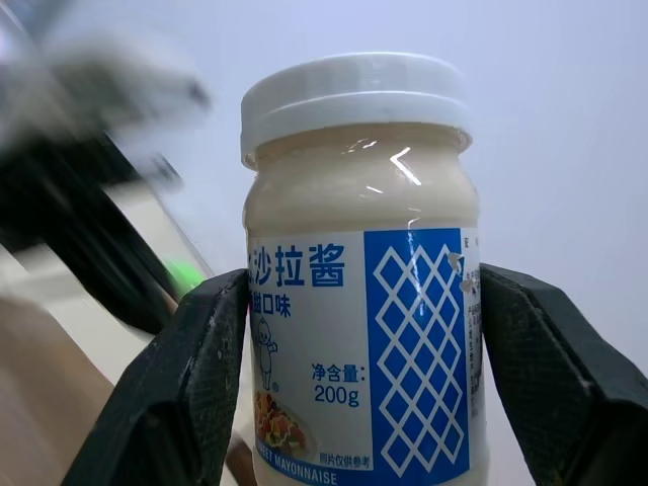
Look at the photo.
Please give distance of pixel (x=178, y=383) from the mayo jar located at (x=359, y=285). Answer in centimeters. Around 3.4 centimeters.
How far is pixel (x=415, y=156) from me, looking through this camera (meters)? Roughly 0.078 meters from the viewpoint.
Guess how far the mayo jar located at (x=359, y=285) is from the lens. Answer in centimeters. Depth: 7.4 centimeters.
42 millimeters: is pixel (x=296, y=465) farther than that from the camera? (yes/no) yes
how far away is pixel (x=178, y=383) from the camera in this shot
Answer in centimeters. It's roughly 6.0 centimeters from the lens.
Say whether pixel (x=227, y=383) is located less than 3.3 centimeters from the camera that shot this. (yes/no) no
